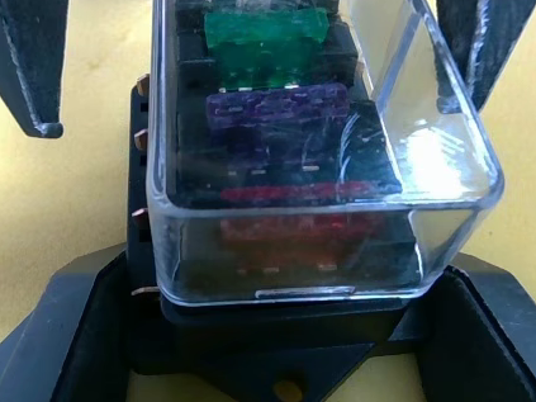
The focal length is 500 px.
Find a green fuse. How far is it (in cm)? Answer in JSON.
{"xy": [261, 48], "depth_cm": 8.8}
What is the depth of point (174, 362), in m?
0.079
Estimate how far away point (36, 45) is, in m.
0.073
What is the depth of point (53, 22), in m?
0.079
